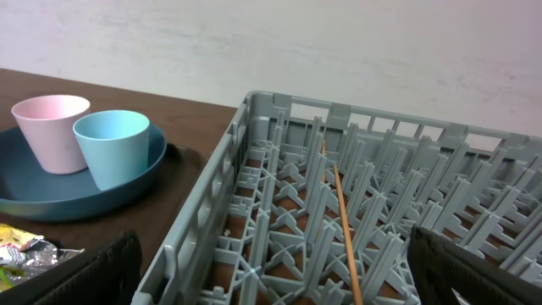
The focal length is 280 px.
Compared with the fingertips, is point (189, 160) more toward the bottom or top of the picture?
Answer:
top
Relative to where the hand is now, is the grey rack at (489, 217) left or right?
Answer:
right
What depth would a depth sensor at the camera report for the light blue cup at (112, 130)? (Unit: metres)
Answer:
about 0.336 m
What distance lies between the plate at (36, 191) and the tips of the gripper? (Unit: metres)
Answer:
about 0.352 m
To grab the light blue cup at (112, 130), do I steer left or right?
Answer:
left
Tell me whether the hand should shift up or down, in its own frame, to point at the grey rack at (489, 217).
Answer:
down
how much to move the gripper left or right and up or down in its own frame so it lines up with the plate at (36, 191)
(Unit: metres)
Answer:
0.273 m left; 0.104 m down
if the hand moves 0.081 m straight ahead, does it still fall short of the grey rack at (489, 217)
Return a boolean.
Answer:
true
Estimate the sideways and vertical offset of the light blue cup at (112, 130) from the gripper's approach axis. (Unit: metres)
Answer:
0.194 m left; 0.045 m down
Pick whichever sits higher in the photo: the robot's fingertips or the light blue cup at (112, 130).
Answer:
the light blue cup at (112, 130)
